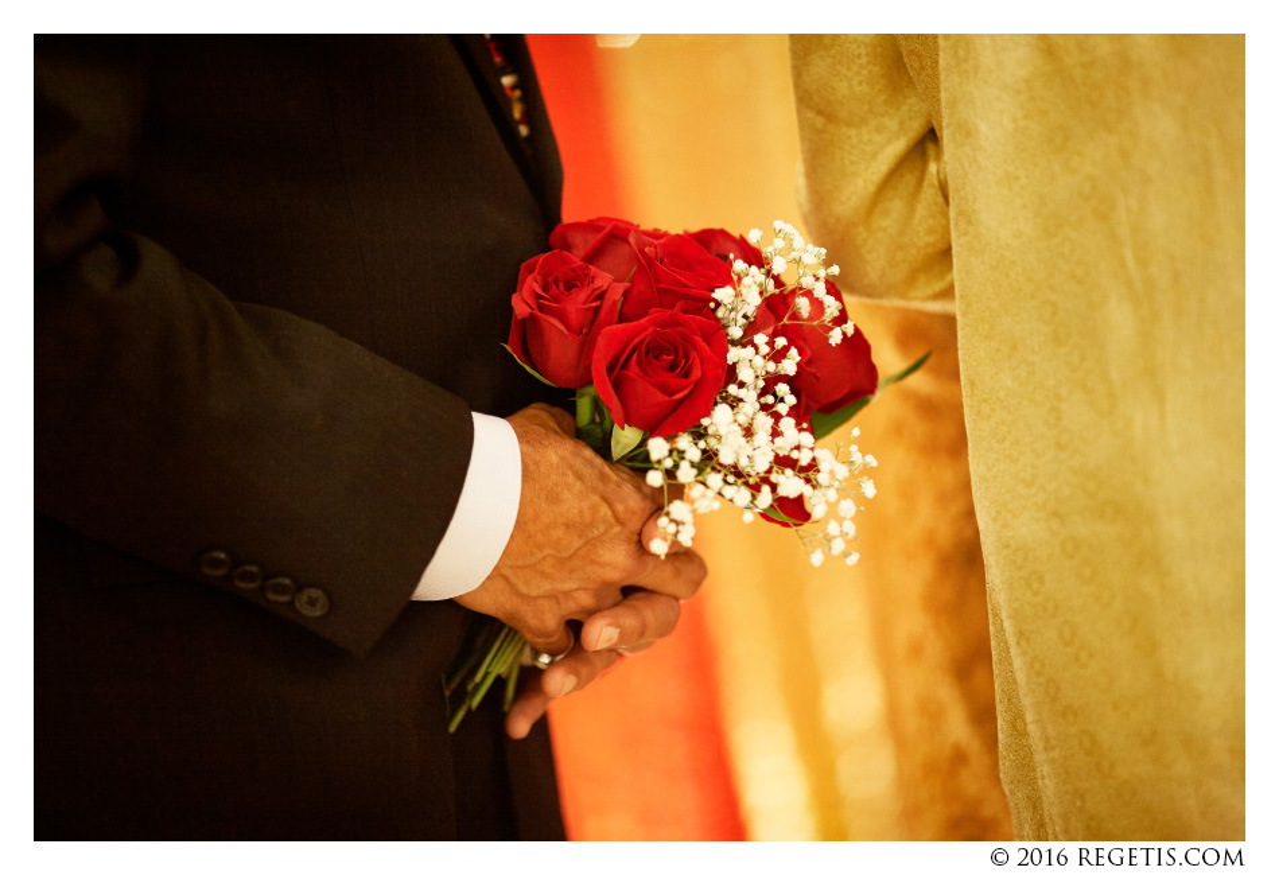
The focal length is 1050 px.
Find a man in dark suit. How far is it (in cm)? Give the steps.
Location: (299, 446)
Edge pixels: (267, 42), (326, 833)
Span in pixels = sqrt((326 - 267)^2 + (833 - 42)^2) = 793 px
True span: about 39.1 cm
Depth = focal length * true span / span in pixels = 1050 * 39.1 / 793 = 51.8 cm
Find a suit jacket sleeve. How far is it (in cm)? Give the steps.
Location: (218, 401)
Edge pixels: (41, 57), (396, 611)
Span in pixels = sqrt((396 - 41)^2 + (611 - 57)^2) = 658 px
True span: about 29.8 cm
Depth = focal length * true span / span in pixels = 1050 * 29.8 / 658 = 47.6 cm
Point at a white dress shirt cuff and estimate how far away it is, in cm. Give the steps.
Location: (478, 514)
Edge pixels: (447, 598), (509, 424)
Span in pixels = sqrt((509 - 447)^2 + (598 - 424)^2) = 185 px
True span: about 9.4 cm
Depth = focal length * true span / span in pixels = 1050 * 9.4 / 185 = 53.4 cm
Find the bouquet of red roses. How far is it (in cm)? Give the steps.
Location: (699, 384)
Edge pixels: (444, 683), (824, 251)
Span in pixels = sqrt((824 - 444)^2 + (683 - 251)^2) = 575 px
True span: about 30.9 cm
Depth = focal length * true span / span in pixels = 1050 * 30.9 / 575 = 56.4 cm
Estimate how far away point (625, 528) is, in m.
0.600
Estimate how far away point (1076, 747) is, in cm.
60.0
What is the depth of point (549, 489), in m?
0.564
